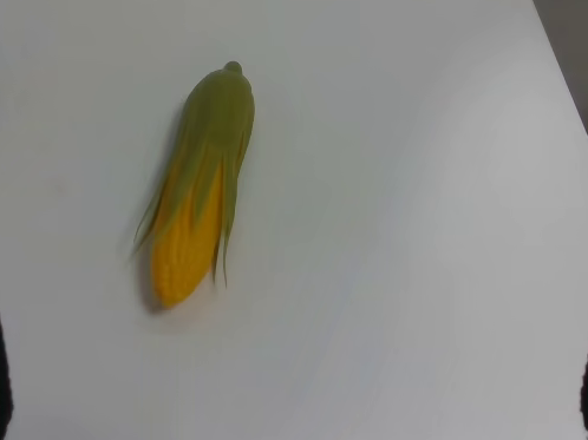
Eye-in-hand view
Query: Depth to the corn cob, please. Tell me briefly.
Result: 16.8in.
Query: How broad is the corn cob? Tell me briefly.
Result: 1.9in
